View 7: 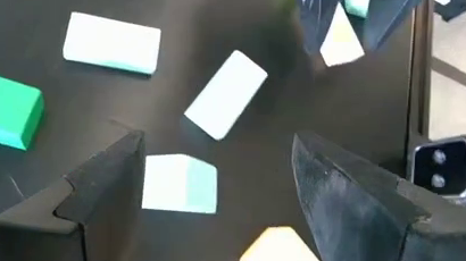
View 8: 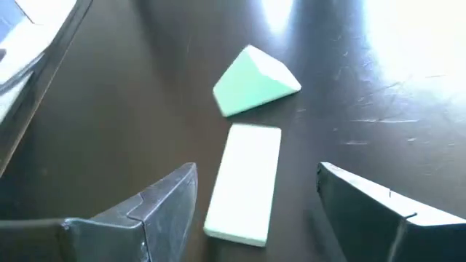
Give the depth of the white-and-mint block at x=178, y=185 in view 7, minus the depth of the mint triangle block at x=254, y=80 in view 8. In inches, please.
2.2 in.
